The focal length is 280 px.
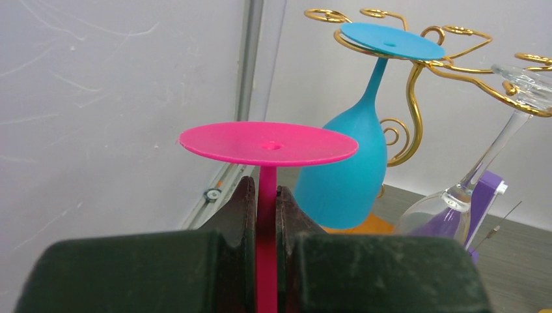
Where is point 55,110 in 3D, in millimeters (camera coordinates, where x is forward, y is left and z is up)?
(205, 162, 34)

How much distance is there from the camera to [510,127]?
205mm

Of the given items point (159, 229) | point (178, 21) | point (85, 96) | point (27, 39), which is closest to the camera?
point (27, 39)

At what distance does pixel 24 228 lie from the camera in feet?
0.676

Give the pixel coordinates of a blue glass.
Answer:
(345,176)

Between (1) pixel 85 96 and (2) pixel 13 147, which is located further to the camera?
(1) pixel 85 96

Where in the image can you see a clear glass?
(455,202)

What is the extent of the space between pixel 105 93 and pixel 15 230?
0.123m

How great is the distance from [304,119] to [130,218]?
1.343ft

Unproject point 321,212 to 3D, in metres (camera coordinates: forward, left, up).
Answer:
(0.262, -0.042, -0.051)

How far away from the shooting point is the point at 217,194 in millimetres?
573

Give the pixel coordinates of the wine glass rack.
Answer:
(411, 91)

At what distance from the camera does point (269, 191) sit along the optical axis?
11.8cm

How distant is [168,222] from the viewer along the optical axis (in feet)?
1.481

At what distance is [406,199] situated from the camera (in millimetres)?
616

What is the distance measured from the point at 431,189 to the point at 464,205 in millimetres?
444

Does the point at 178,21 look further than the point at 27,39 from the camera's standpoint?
Yes

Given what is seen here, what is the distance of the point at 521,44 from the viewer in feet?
1.550

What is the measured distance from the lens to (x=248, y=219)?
0.313 ft

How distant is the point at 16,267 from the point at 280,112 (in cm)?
50.7

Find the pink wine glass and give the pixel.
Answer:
[268,143]
